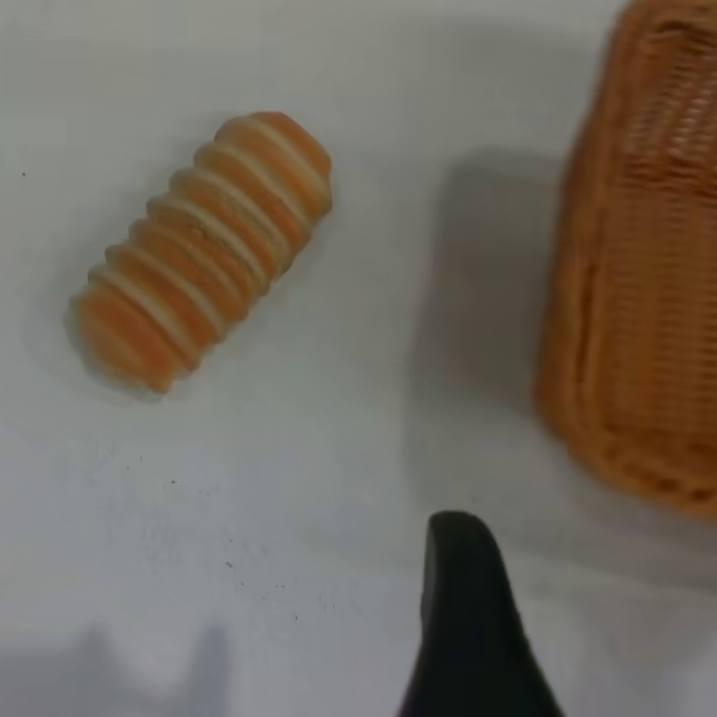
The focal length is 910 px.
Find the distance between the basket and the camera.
40.9 centimetres.

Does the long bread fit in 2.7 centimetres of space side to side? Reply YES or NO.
NO.

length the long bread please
11.5 centimetres.

